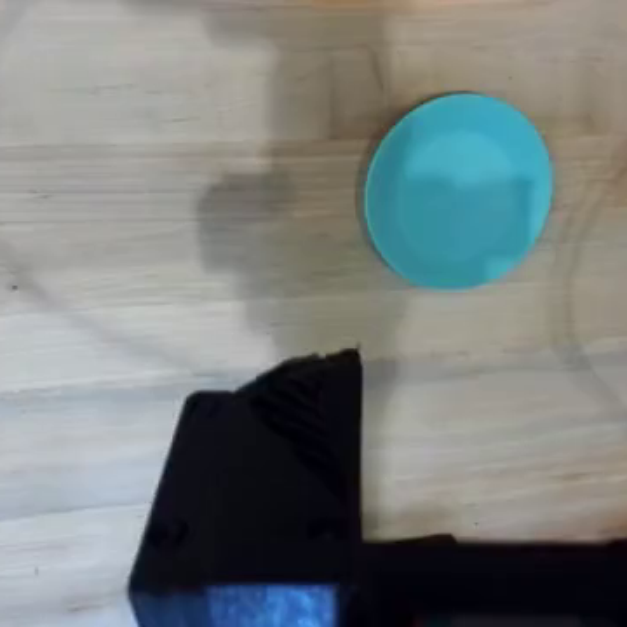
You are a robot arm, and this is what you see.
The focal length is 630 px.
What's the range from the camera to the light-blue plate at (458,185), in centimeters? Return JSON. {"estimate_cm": 37.4}
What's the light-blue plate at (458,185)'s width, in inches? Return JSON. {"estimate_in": 4.5}
